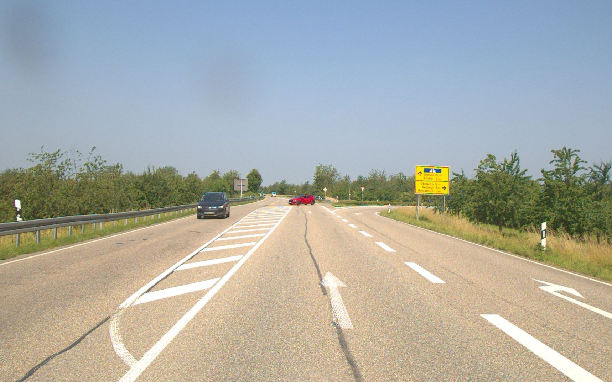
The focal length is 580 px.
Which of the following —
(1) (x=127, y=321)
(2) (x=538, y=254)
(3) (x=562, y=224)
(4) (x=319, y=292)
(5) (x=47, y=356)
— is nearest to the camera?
(5) (x=47, y=356)

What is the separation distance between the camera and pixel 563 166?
37030mm

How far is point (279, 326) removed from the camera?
7.00 m

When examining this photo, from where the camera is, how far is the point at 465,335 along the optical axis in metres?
6.58

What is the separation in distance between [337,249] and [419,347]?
11.5 meters

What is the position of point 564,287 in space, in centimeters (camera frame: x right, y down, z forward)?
(491, 176, 1075)

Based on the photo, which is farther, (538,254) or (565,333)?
(538,254)

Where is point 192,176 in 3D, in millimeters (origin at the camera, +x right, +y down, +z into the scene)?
(-14730, -1814, 75094)

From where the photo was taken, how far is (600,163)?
2511 inches

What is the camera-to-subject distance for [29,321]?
7.21 m

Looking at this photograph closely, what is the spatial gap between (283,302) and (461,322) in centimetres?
263

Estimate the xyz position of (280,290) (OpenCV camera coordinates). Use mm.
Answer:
(-427, 1571, 9568)

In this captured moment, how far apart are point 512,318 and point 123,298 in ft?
18.5

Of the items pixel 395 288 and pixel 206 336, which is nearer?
pixel 206 336

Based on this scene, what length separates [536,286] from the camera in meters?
10.8

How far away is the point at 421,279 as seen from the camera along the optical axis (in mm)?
11123

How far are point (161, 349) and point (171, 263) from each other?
7.86 m

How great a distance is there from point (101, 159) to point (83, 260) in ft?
91.3

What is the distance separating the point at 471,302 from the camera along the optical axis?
348 inches

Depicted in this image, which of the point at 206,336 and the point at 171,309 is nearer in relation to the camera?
the point at 206,336

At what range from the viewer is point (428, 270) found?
12.7m

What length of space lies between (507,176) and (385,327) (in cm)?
4443

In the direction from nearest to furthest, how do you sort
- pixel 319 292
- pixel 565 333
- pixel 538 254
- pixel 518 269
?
pixel 565 333, pixel 319 292, pixel 518 269, pixel 538 254
